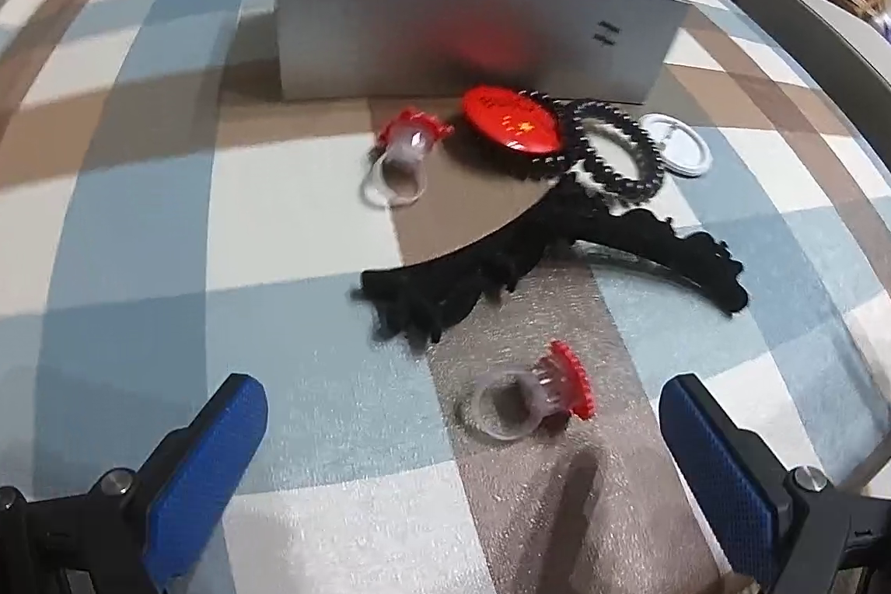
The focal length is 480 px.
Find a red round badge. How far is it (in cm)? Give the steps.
Location: (507, 117)
Edge pixels: (463, 96), (563, 144)
Size in the image = sqrt((563 - 463)^2 + (144 - 96)^2) = 111 px
True size: about 4.4 cm
Depth = focal length * true size / size in the image = 480 * 4.4 / 111 = 19.0 cm
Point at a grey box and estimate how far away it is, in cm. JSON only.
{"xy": [394, 1], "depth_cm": 16.2}
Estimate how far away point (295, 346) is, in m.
0.13
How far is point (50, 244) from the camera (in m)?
0.13
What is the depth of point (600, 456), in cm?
12.4
